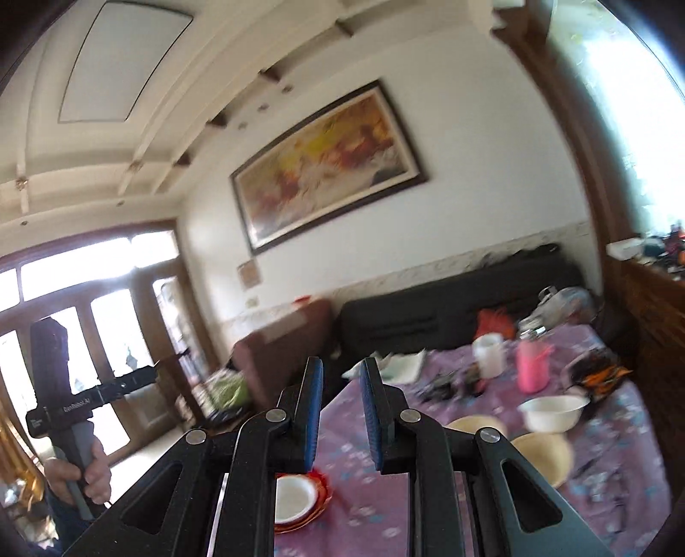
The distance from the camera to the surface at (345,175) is 6.6 feet.
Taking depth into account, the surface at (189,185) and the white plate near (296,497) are 11.8 feet apart.
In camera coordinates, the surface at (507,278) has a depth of 4.7 feet.
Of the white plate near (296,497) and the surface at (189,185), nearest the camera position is the white plate near (296,497).
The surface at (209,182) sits 9.1 feet from the camera.
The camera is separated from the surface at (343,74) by 5.7 feet.
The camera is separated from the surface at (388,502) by 1.2 feet.
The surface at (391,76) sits 5.2 feet from the camera.
